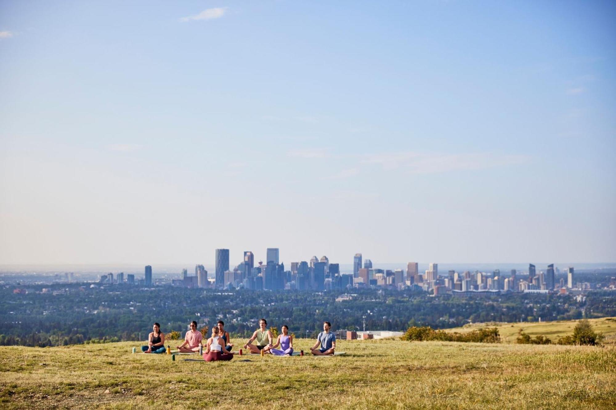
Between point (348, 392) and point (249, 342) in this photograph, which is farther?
point (249, 342)

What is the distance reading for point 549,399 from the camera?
46.5ft

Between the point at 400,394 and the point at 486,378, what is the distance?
13.7 ft

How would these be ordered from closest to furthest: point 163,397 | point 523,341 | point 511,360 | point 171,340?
point 163,397
point 511,360
point 171,340
point 523,341

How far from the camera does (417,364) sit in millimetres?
21891

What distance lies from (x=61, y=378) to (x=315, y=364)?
7.92m

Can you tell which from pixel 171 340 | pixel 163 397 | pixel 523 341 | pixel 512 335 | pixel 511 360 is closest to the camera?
pixel 163 397

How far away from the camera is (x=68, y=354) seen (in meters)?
23.5

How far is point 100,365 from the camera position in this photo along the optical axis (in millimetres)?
20547

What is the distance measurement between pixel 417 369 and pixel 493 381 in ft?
12.8

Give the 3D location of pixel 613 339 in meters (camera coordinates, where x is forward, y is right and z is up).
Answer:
(41.84, 20.28, -8.95)

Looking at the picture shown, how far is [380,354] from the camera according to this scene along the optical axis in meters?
24.9

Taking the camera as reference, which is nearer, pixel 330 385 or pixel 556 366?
pixel 330 385

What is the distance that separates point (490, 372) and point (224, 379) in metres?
8.50

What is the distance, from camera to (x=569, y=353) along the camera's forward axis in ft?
76.4

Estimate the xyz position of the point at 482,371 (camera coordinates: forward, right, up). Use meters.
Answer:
(20.22, 5.59, -5.35)

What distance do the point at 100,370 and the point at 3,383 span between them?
128 inches

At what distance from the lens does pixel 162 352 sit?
23594mm

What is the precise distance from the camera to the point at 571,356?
2227cm

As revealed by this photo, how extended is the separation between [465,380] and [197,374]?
7.63 meters

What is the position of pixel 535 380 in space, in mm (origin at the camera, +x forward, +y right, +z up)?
(17172, 6193, -4797)

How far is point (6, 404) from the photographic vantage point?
48.2ft
